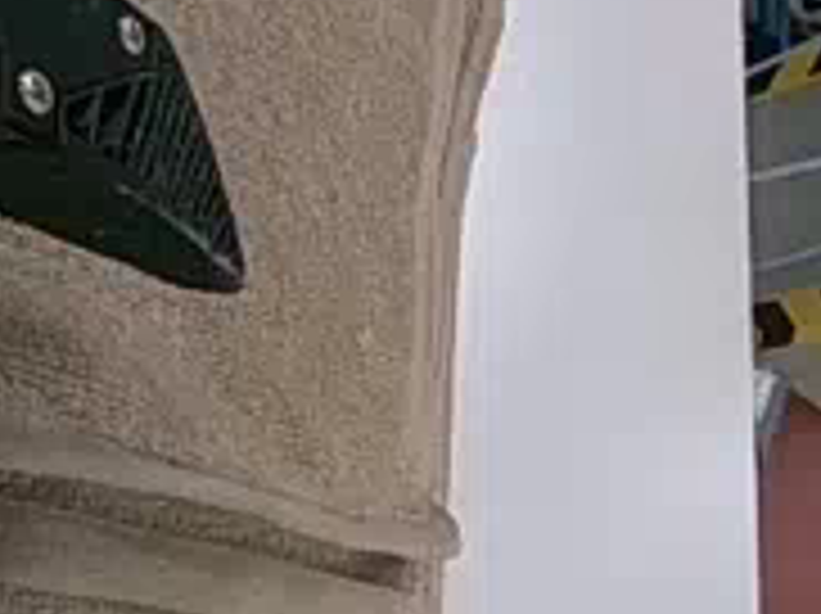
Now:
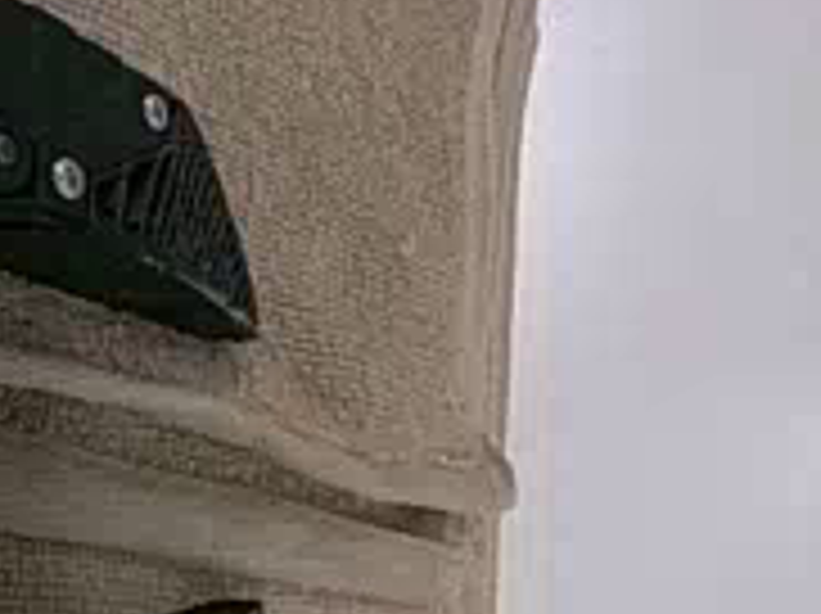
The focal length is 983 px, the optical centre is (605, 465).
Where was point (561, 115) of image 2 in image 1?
[494, 205]
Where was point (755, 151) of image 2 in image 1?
[663, 226]
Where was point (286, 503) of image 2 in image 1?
[268, 558]
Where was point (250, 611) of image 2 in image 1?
out of view
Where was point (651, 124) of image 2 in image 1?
[572, 208]
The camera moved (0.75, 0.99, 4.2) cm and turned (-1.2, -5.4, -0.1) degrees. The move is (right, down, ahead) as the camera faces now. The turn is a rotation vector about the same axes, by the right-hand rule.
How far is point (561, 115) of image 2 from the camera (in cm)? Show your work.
In image 1: (494, 205)
Lens distortion: small
With the camera's turn undone = (494, 205) rotated by (1.2, 5.4, 0.1) degrees = (587, 184)
Parallax in y = 184 − 115 = 69 px
Pixels from centre = 184 − 465 = -281 px
Depth = (focal length × move down − pixels from centre × move ahead) / parallax = (983 × 0.99 − (-281) × 4.2) / 69 = (973.17 − (-1180.2)) / 69 = 2153.37 / 69 = 31.2 cm
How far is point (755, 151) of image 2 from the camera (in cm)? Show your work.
In image 1: (663, 226)
Lens distortion: small
With the camera's turn undone = (663, 226) rotated by (1.2, 5.4, 0.1) degrees = (758, 202)
Parallax in y = 202 − 151 = 51 px
Pixels from centre = 202 − 465 = -263 px
Depth = (focal length × move down − pixels from centre × move ahead) / parallax = (983 × 0.99 − (-263) × 4.2) / 51 = (973.17 − (-1104.6)) / 51 = 2077.77 / 51 = 40.7 cm
